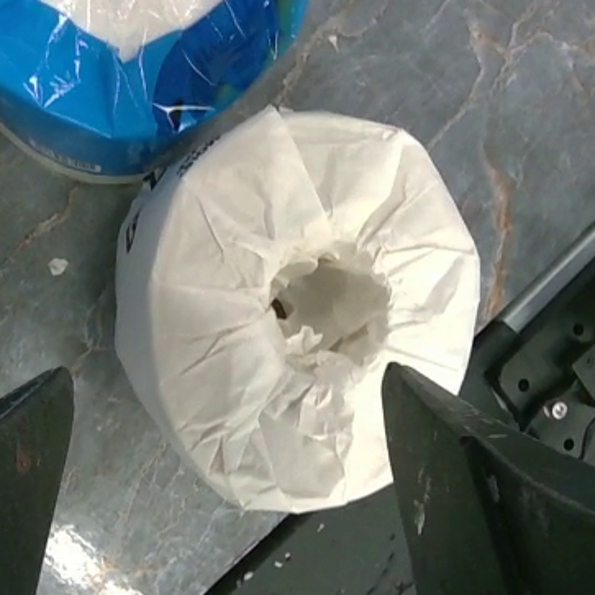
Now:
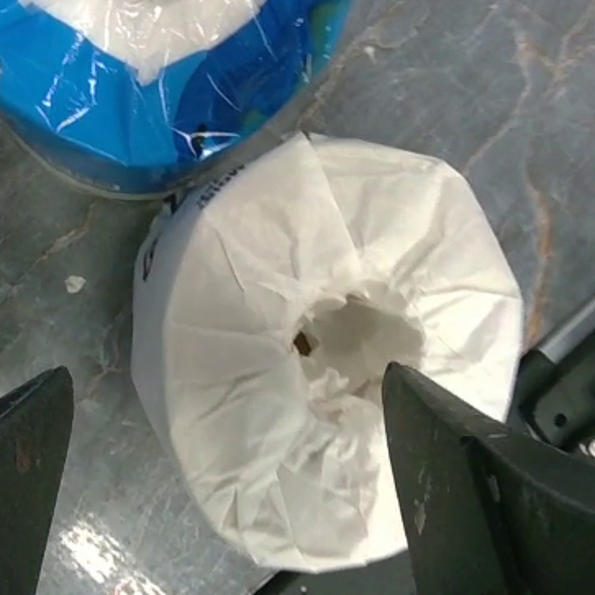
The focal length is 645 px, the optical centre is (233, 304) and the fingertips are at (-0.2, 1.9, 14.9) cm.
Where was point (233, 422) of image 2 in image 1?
[217, 372]
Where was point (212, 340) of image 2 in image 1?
[195, 296]
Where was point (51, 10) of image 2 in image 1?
out of view
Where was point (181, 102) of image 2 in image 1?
[159, 79]
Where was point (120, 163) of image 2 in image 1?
[104, 136]
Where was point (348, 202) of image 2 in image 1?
[316, 168]
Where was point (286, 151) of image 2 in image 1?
[257, 122]
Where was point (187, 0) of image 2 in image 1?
out of view
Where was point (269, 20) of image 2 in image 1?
[238, 2]
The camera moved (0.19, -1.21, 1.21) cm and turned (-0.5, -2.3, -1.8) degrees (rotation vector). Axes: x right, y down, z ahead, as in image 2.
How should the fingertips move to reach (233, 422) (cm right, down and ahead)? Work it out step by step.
Match in image 1: (217, 372)
Lens distortion: small
Without the rotation = (217, 372) rotated by (0.5, 2.3, 1.8) degrees = (241, 366)
Shift in y = 366 - 422 = -56 px
Pixels from centre = 366 - 304 = 62 px
Depth = (focal length · move down - pixels from centre · move ahead) / shift = (645 · (-1.21) - 62 · 1.21) / (-56) = (-780.45 - 75.02) / (-56) = -855.47 / (-56) = 15.3 cm
Right of the camera = (x - centre x) · depth / focal length = (233 - 233) · 15.3 / 645 = 0.0 cm
Down from the camera = (y - centre y) · depth / focal length = (422 - 304) · 15.3 / 645 = 2.8 cm
From the fingertips = (right, down, depth) - fingertips = (0.0, 2.8, 15.3) - (-0.2, 1.9, 14.9) = (0.2, 0.9, 0.4) cm
Would the fingertips close on that exact spot? yes
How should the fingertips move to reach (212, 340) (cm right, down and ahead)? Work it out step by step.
Match in image 1: (195, 296)
Lens distortion: small
Without the rotation = (195, 296) rotated by (0.5, 2.3, 1.8) degrees = (221, 290)
Shift in y = 290 - 340 = -50 px
Pixels from centre = 290 - 304 = -14 px
Depth = (focal length · move down - pixels from centre · move ahead) / shift = (645 · (-1.21) - (-14) · 1.21) / (-50) = (-780.45 - (-16.94)) / (-50) = -763.51 / (-50) = 15.3 cm
Right of the camera = (x - centre x) · depth / focal length = (212 - 233) · 15.3 / 645 = -0.5 cm
Down from the camera = (y - centre y) · depth / focal length = (340 - 304) · 15.3 / 645 = 0.9 cm
From the fingertips = (right, down, depth) - fingertips = (-0.5, 0.9, 15.3) - (-0.2, 1.9, 14.9) = (-0.3, -1.0, 0.4) cm
Would the fingertips close on that exact spot? maybe
